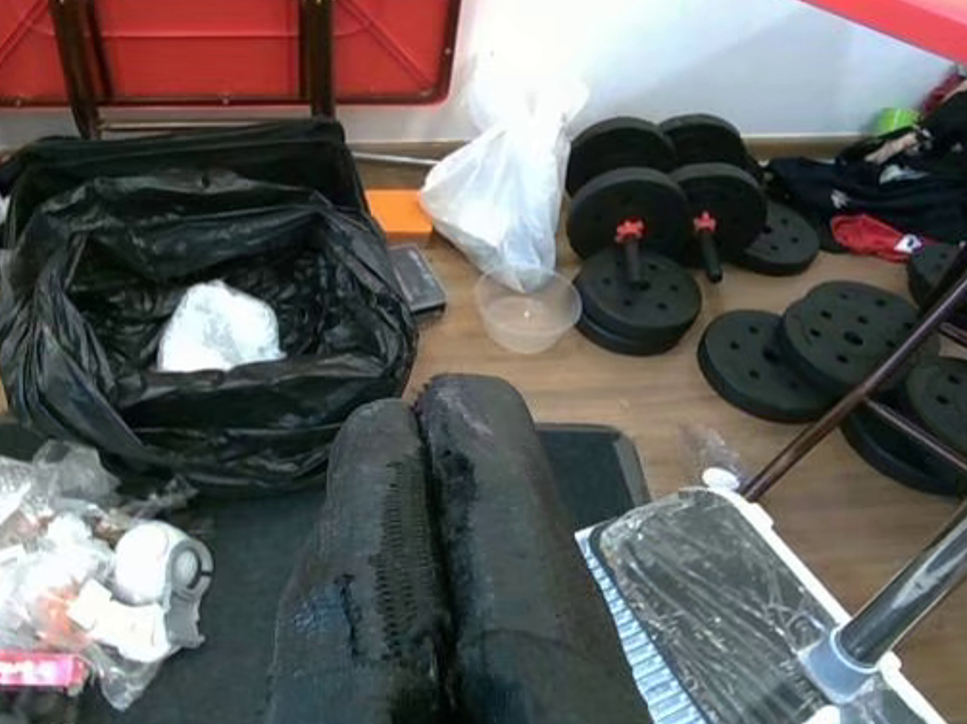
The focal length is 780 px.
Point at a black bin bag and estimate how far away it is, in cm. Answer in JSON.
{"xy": [108, 254], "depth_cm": 103.1}
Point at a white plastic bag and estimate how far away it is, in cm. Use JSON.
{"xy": [493, 196], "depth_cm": 131.0}
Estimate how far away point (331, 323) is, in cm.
105.1
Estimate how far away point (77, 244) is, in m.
0.974
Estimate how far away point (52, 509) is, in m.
0.909
